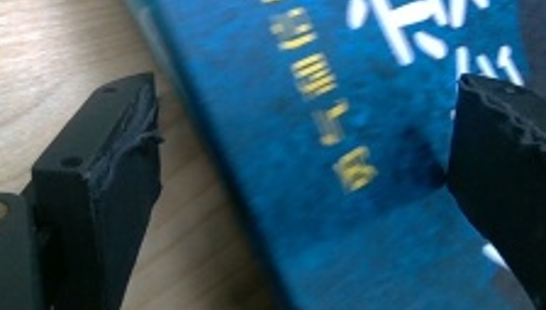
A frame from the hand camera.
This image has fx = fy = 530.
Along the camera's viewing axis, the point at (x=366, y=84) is 9.9 centimetres out.
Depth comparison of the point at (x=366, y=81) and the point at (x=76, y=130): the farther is the point at (x=366, y=81).
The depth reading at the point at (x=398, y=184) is 10.0 centimetres.
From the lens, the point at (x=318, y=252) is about 9.2 centimetres away.
